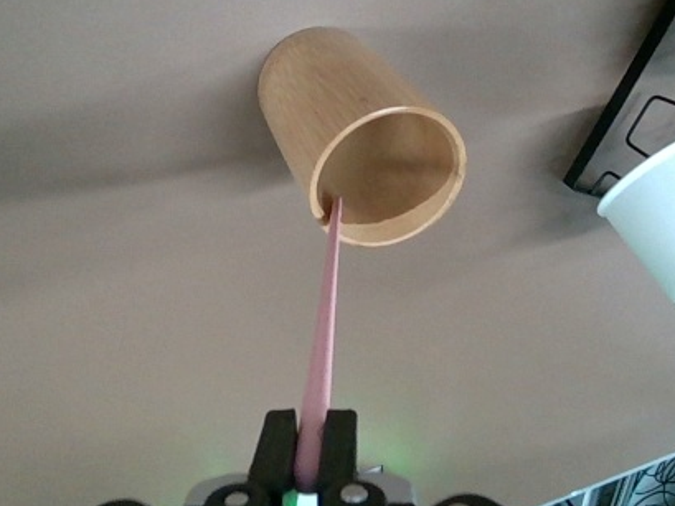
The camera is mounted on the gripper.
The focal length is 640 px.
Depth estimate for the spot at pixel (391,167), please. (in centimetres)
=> 36.9 cm
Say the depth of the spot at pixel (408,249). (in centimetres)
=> 52.0 cm
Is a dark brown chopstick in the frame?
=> No
